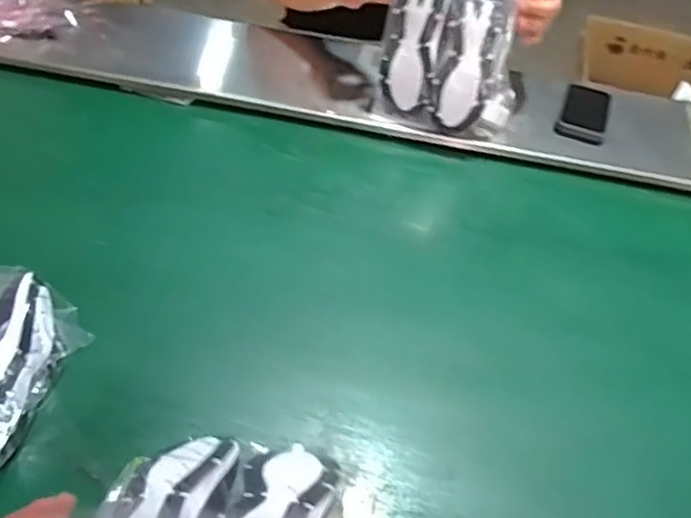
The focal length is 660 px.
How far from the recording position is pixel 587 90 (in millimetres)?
1151

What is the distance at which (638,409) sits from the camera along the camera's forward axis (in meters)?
0.826

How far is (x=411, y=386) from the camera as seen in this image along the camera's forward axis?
868mm

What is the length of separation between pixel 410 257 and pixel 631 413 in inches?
12.77

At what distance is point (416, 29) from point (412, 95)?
88 millimetres

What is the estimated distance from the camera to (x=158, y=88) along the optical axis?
1059 mm

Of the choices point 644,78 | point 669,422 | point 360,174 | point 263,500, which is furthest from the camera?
point 644,78

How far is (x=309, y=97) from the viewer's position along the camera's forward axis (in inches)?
40.93

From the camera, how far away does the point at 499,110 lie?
99.6 cm

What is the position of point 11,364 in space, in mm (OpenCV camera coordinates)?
(-300, 94, 558)

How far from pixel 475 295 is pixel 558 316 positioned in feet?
0.334

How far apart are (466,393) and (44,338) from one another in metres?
0.521

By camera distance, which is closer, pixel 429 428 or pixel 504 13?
pixel 429 428

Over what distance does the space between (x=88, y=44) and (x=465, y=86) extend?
23.91 inches

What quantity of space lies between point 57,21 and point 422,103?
620 millimetres

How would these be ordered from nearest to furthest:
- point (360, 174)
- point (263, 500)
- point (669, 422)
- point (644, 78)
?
point (263, 500), point (669, 422), point (360, 174), point (644, 78)

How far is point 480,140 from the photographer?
101.7 cm

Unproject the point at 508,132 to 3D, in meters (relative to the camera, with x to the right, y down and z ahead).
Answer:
(0.233, -0.181, 1.035)

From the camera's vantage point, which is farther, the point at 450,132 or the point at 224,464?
the point at 450,132

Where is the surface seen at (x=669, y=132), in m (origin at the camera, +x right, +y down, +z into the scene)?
(0.503, -0.193, 1.143)

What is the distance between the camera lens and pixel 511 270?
2.871ft

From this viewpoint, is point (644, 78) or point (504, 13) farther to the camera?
point (644, 78)

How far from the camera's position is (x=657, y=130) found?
1.128m
